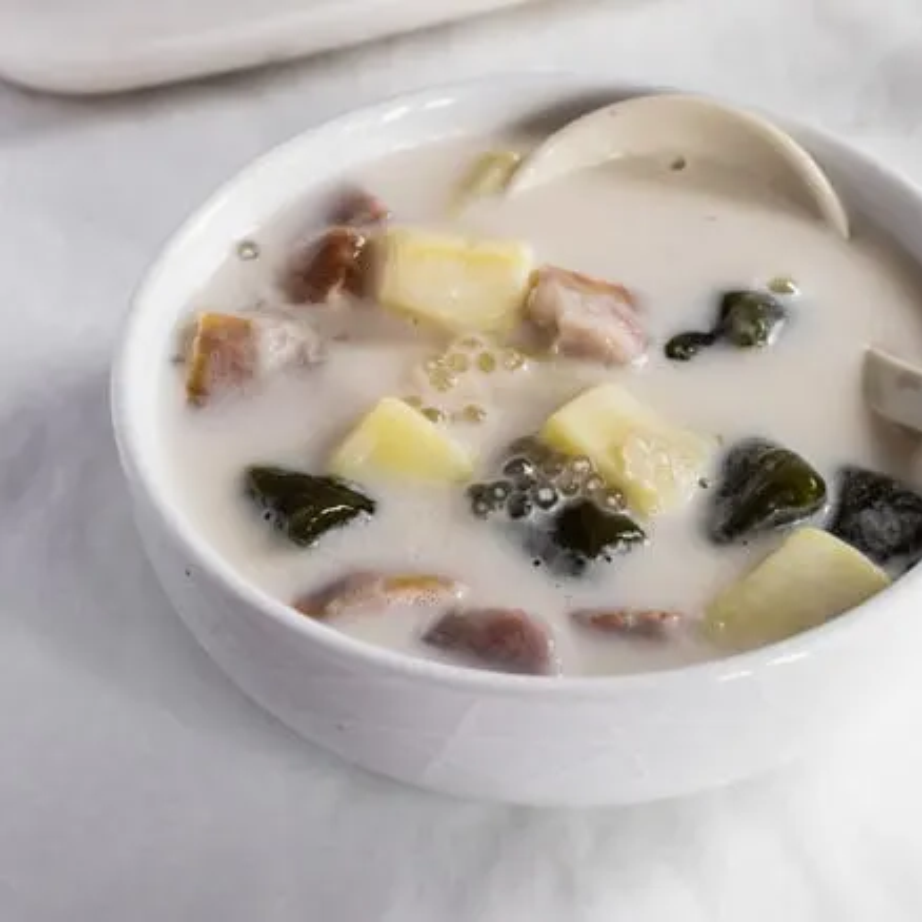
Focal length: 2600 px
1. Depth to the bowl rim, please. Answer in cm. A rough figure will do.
The bowl rim sits about 39cm away.
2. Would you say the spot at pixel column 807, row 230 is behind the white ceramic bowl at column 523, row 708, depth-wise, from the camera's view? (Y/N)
Y
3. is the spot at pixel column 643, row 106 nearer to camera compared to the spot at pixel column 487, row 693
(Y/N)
N
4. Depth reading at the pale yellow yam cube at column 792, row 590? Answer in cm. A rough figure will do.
Roughly 42cm from the viewpoint.
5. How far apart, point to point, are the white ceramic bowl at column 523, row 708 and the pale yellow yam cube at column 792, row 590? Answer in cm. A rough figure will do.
About 5cm.
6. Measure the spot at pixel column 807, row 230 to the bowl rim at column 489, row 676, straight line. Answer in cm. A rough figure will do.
My estimate is 15cm.
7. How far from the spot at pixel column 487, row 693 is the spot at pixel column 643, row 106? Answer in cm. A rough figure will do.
~16cm
